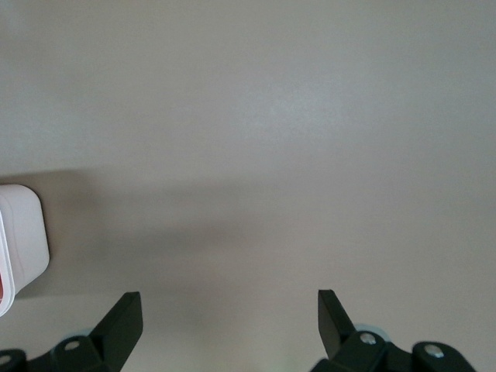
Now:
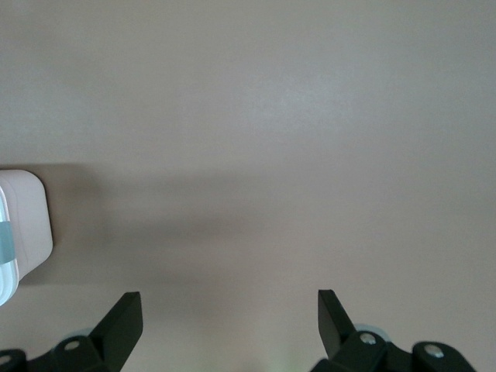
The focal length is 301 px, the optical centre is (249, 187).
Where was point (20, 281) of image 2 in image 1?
[16, 295]
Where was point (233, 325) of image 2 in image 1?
[230, 332]
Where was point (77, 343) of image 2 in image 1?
on the gripper
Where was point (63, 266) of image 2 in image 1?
[60, 278]
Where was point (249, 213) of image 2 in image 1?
[243, 221]
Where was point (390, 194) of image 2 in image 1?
[381, 198]
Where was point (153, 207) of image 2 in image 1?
[147, 217]
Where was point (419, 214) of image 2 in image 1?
[410, 217]
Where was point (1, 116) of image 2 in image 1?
out of view
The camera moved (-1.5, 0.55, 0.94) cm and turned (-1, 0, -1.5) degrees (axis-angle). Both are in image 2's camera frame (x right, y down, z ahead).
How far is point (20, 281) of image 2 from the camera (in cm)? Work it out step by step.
Match in image 1: (16, 295)
Lens distortion: small
With the camera's turn undone = (16, 295) rotated by (1, 0, 1.5) degrees = (15, 283)
Parallax in x = 15 - 20 = -5 px, too small to triangulate
Depth: about 63.5 cm
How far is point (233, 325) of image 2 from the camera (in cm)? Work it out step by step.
Match in image 1: (230, 332)
Lens distortion: small
With the camera's turn undone = (230, 332) rotated by (1, 0, 1.5) degrees = (226, 325)
Parallax in x = 226 - 233 = -7 px, too small to triangulate
Depth: about 64.5 cm
